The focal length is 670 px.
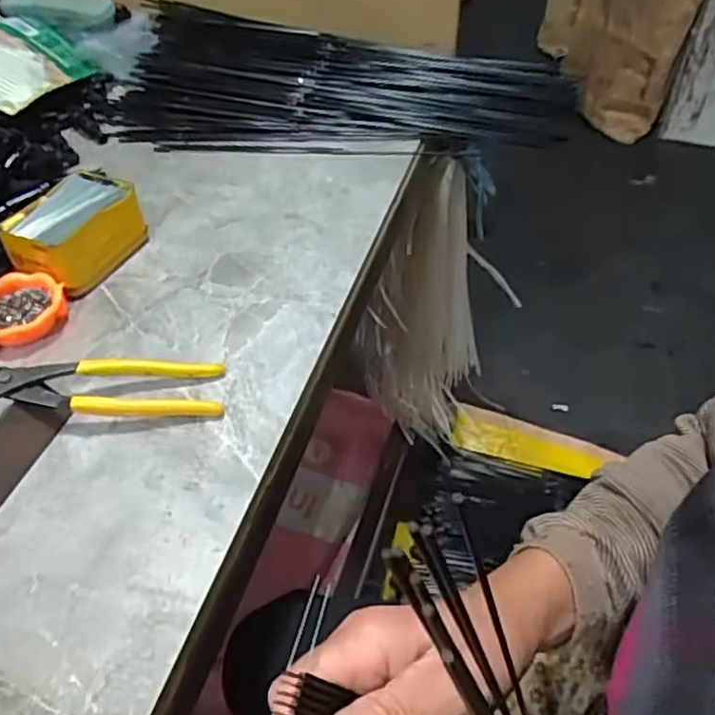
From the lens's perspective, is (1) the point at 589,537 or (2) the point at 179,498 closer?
(1) the point at 589,537

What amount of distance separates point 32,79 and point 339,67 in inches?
15.74

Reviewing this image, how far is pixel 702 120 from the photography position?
222.6cm

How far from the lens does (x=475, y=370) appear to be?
1274mm

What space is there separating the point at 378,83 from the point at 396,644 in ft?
2.361

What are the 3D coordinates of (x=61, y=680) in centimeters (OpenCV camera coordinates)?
(-15.9, 17.3, 35.7)

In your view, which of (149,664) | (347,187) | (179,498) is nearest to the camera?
(149,664)

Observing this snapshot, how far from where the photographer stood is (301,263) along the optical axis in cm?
61.7

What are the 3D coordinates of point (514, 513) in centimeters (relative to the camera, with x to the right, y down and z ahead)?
(30.2, 30.0, 132.6)

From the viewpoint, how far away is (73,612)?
15.08 inches

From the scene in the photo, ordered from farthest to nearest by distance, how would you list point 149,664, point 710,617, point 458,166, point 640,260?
point 640,260, point 458,166, point 149,664, point 710,617

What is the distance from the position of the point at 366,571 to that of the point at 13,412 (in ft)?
2.931

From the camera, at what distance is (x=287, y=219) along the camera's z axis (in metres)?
0.672

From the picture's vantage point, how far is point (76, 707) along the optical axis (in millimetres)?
348

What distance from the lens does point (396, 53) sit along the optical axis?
33.57 inches

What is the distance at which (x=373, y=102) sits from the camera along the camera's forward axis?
813 mm

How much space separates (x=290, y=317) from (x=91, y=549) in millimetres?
241

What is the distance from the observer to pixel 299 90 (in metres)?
0.823

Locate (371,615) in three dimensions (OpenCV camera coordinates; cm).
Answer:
(0.6, 11.4, 30.2)

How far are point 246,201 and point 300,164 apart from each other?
3.65 inches

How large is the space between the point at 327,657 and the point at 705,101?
2.402 m

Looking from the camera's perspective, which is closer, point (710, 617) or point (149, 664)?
point (710, 617)

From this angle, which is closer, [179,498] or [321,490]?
[179,498]
